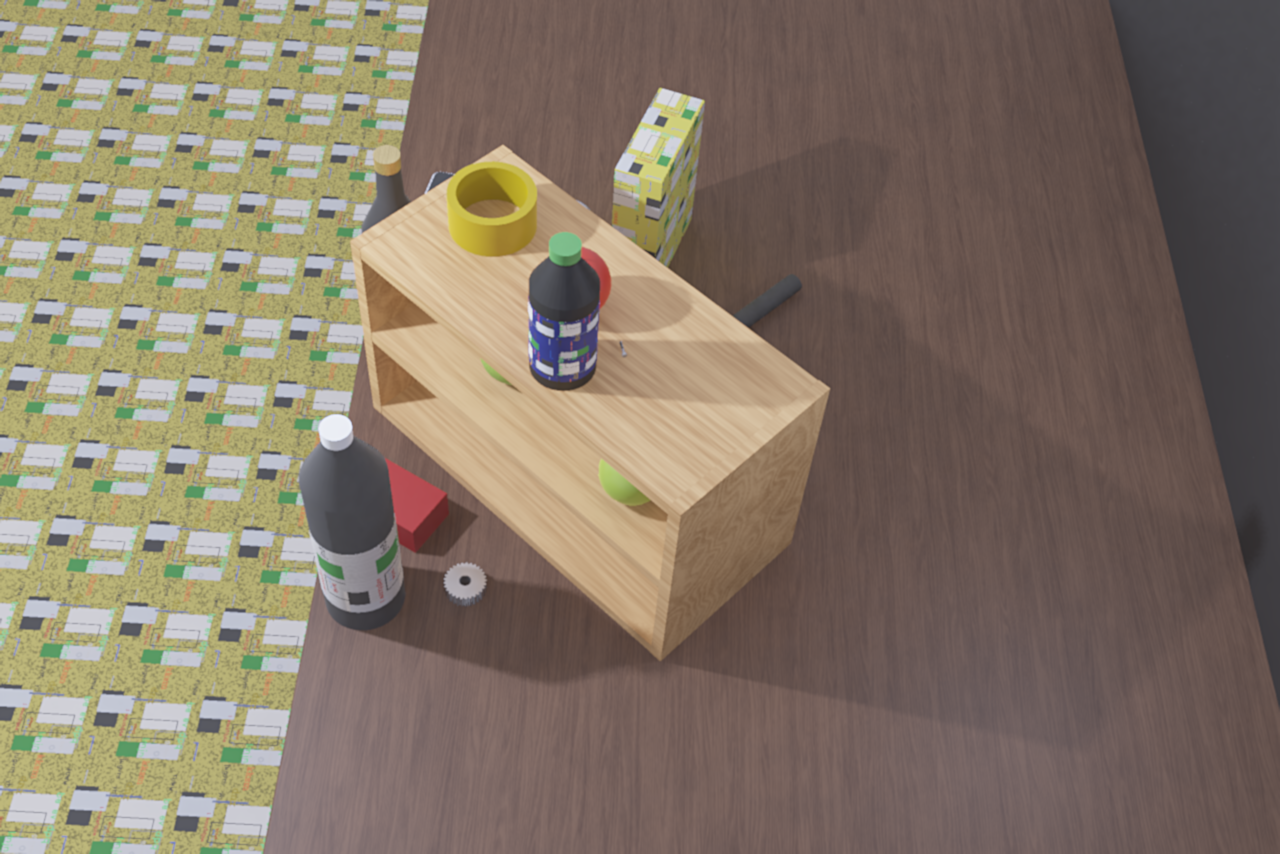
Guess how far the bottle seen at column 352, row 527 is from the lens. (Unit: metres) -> around 1.47 m
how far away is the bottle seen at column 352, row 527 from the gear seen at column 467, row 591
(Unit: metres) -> around 0.22 m
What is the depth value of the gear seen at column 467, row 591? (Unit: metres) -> around 1.65 m
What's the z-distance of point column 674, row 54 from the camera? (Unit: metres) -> around 2.25 m
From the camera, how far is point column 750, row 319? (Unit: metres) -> around 1.91 m
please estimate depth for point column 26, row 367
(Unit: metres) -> around 2.93 m
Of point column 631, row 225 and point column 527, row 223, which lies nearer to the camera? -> point column 527, row 223
